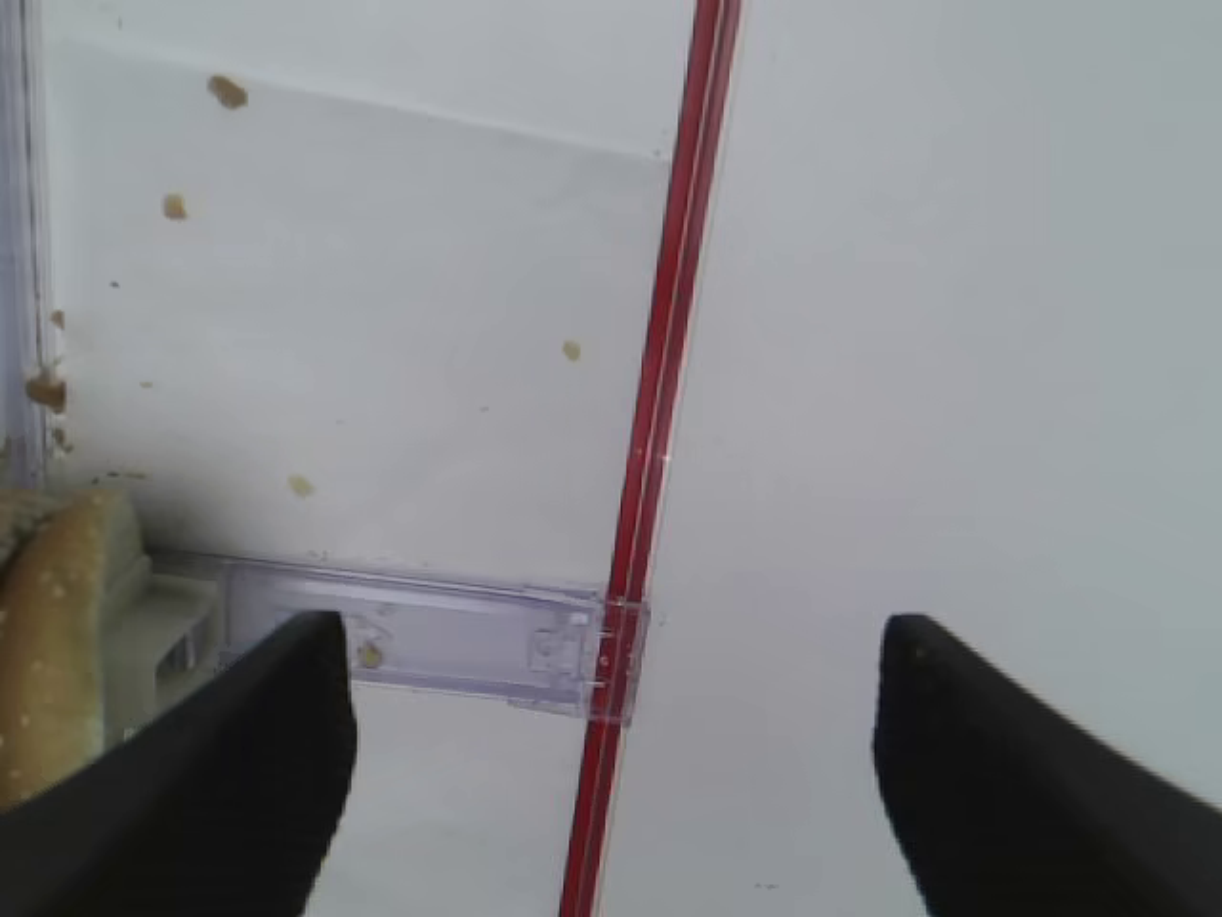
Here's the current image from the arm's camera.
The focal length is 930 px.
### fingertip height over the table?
The fingertips are 5 in off the table.

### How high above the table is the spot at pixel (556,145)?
Measured up from the table, the spot at pixel (556,145) is at 0 in.

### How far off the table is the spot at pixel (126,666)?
Measured up from the table, the spot at pixel (126,666) is at 2 in.

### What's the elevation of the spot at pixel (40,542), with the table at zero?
Relative to the table, the height of the spot at pixel (40,542) is 2 in.

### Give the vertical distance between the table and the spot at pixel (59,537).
Relative to the table, the height of the spot at pixel (59,537) is 2 in.

